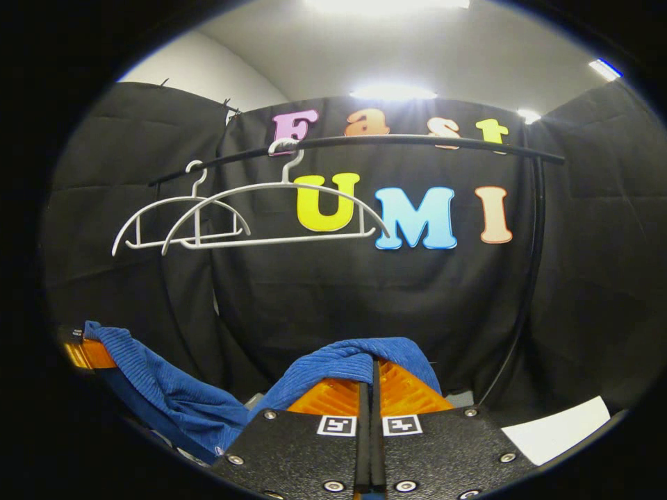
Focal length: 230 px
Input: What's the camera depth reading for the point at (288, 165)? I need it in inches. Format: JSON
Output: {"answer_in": 13.3}
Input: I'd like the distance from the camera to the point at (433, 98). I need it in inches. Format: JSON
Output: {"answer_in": 34.4}
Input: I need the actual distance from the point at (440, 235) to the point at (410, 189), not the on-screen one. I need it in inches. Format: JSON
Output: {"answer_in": 10.8}
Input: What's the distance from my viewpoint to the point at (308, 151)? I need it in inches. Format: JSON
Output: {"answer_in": 41.4}
